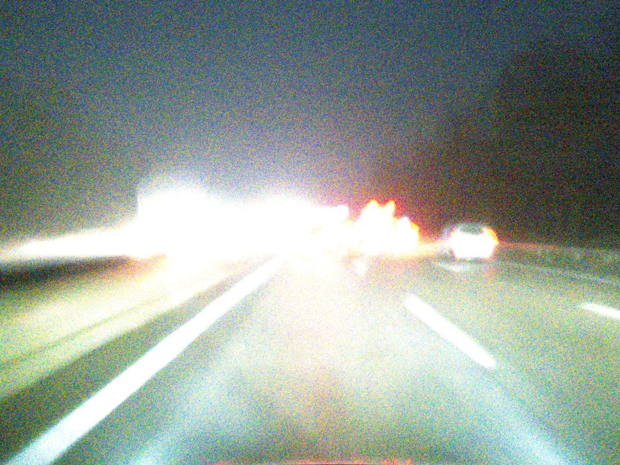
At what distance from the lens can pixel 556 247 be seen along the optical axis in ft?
154

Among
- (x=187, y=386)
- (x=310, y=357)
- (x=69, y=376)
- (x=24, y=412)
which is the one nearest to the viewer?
(x=24, y=412)

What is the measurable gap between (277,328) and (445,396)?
432 centimetres

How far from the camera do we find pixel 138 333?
9540 mm

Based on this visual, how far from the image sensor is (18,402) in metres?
5.79

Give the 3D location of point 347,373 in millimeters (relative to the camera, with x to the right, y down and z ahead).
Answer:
(411, 1495, 6949)

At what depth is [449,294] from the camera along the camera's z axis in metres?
15.5

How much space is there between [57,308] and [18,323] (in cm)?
92

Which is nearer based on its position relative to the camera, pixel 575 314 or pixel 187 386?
pixel 187 386

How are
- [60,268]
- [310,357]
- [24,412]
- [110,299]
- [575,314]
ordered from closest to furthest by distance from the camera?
[24,412] < [310,357] < [110,299] < [575,314] < [60,268]

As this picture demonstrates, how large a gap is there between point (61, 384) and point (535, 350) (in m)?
5.85

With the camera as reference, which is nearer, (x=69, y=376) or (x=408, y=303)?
(x=69, y=376)

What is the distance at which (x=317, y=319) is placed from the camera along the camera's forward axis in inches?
434

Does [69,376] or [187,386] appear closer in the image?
[187,386]

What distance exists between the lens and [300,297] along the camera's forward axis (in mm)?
14243

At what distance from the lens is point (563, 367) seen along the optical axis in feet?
23.7

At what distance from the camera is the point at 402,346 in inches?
332

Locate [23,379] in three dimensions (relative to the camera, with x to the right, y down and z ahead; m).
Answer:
(-2.70, 1.32, 6.01)

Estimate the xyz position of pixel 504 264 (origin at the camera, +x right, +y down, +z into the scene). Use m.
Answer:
(9.26, 1.45, 29.52)

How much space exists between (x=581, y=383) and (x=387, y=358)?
90.1 inches

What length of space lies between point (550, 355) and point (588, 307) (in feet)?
19.0

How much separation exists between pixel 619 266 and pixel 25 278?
2455 cm

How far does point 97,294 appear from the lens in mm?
8354
